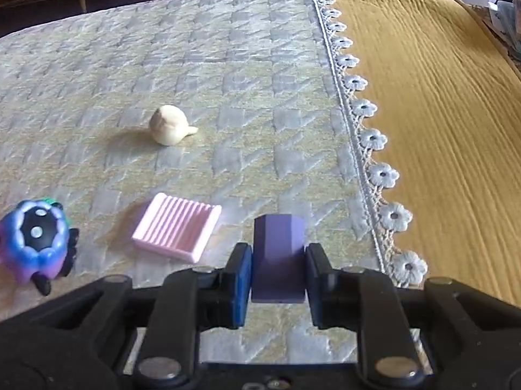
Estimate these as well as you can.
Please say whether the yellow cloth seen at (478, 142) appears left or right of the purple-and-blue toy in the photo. right
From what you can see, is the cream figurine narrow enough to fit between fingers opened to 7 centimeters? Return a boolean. true
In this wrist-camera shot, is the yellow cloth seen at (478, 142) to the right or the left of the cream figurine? right
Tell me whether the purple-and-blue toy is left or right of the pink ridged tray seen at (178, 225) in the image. left
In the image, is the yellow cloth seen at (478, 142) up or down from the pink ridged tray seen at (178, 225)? up
